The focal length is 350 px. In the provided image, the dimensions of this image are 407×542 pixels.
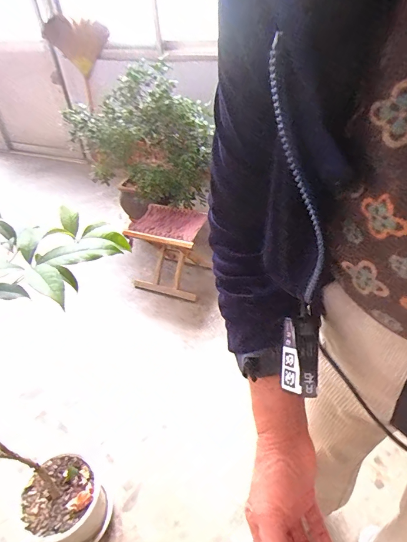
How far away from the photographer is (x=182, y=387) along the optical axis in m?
1.223

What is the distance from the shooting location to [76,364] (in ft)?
4.023

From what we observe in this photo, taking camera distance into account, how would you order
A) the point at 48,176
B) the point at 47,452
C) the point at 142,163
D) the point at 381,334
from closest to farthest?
the point at 381,334
the point at 47,452
the point at 142,163
the point at 48,176

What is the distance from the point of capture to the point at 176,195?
1496 mm

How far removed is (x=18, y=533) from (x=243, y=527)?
58.3 cm

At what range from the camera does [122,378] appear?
125.6 centimetres

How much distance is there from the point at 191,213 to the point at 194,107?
0.584 metres

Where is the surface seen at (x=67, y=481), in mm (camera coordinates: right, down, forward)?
(-330, 510, 845)

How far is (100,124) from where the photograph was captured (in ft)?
4.812

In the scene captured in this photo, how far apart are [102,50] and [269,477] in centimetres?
247.6

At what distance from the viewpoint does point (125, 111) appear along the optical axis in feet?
4.915

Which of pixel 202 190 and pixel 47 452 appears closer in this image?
pixel 47 452

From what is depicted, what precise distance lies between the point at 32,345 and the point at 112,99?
1.034 metres

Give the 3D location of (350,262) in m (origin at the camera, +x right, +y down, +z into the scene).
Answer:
(0.085, -0.005, 0.201)

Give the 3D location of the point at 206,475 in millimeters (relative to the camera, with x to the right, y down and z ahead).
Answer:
(9, 585, 995)

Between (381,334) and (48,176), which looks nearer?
(381,334)

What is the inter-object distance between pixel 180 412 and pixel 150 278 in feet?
2.022

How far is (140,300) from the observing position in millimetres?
1508

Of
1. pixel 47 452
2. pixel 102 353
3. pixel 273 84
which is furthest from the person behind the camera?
pixel 102 353

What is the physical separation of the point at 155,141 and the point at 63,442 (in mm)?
1267

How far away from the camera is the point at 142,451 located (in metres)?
1.051

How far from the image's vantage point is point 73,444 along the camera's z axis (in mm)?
1082
